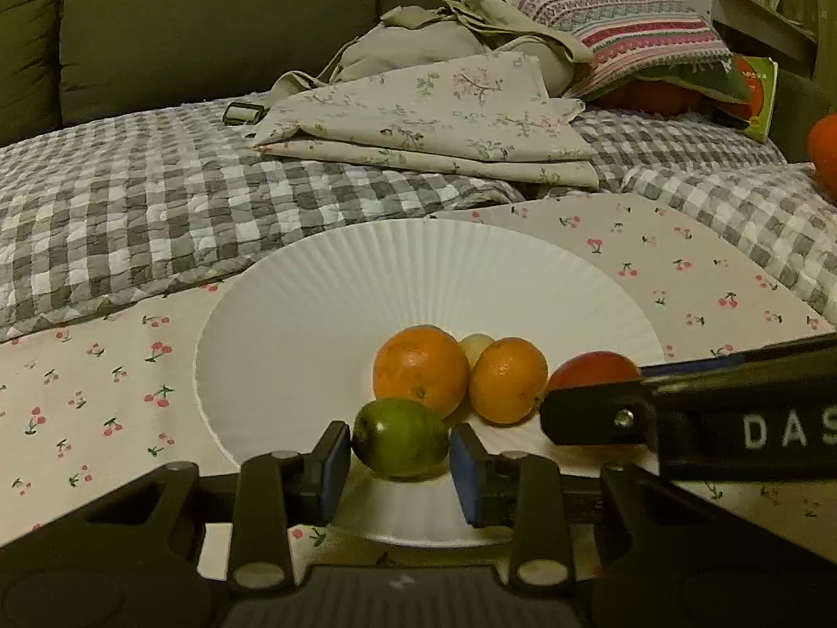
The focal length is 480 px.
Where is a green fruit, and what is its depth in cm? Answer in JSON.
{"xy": [401, 439], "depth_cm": 14.5}
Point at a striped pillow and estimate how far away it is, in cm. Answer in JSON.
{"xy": [608, 24], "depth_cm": 49.9}
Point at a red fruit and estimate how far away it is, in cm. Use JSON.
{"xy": [593, 371], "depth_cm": 16.0}
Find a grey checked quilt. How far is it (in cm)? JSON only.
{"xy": [83, 221], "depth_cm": 29.1}
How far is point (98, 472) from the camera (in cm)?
18.8
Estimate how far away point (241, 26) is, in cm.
65.4
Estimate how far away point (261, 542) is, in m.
0.070
